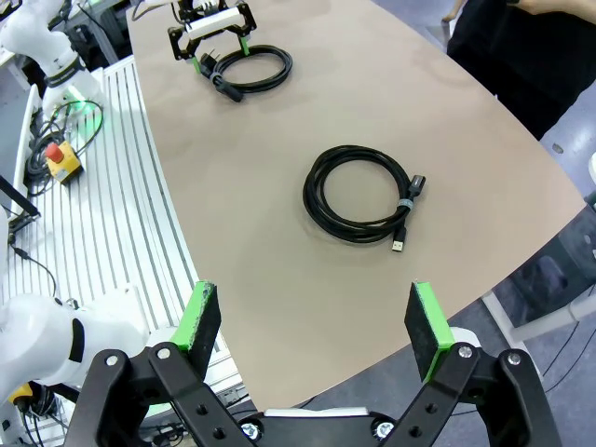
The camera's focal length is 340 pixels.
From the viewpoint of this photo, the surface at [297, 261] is 42.1 cm away.
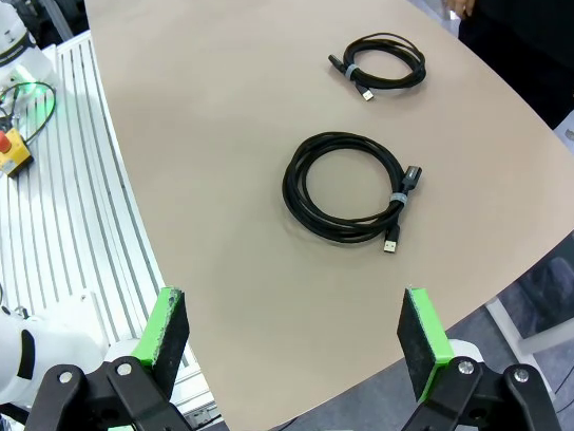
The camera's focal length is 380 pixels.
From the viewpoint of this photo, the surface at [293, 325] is 38.5 cm away.
